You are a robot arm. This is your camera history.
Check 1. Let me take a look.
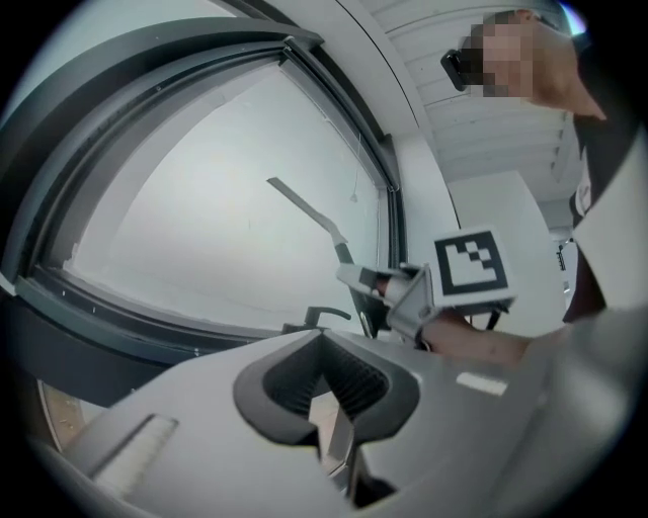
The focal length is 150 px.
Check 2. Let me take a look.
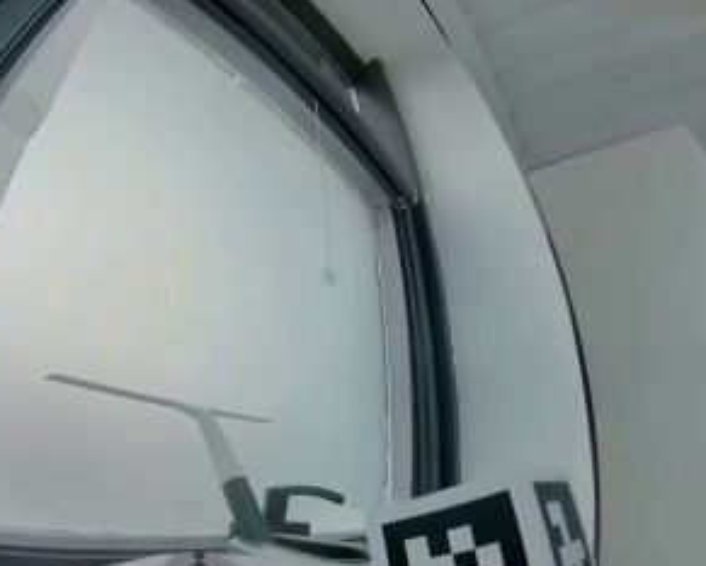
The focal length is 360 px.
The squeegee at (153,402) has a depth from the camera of 0.276 metres.
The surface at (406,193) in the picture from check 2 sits 0.955 metres from the camera.
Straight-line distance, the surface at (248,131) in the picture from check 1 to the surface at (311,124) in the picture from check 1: 0.268 metres.
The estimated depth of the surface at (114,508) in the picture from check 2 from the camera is 0.209 metres.
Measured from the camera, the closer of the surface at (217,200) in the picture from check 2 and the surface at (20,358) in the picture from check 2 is the surface at (20,358) in the picture from check 2.
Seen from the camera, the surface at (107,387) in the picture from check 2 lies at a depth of 0.245 metres.
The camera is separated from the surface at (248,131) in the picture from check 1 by 0.240 metres.
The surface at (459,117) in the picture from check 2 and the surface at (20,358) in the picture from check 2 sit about 1.191 metres from each other.
